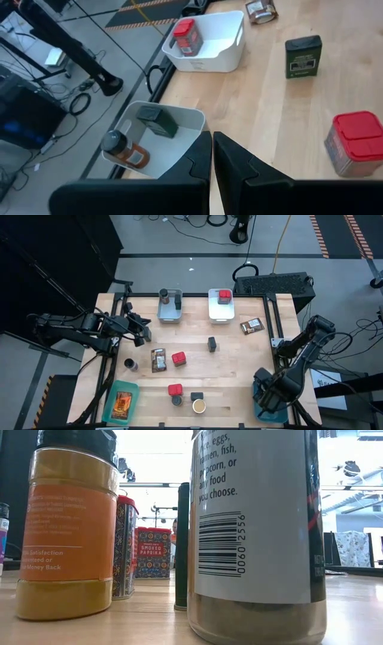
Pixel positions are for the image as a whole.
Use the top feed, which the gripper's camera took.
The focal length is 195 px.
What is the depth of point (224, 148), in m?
0.082
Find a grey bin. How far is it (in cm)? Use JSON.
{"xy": [186, 129], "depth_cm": 43.3}
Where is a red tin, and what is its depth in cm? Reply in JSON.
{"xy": [184, 36], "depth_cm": 50.7}
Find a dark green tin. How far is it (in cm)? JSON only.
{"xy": [302, 56], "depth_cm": 35.9}
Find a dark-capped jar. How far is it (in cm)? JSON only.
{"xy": [125, 151], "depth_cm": 36.4}
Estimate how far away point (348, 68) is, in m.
0.378
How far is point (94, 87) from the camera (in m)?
2.239
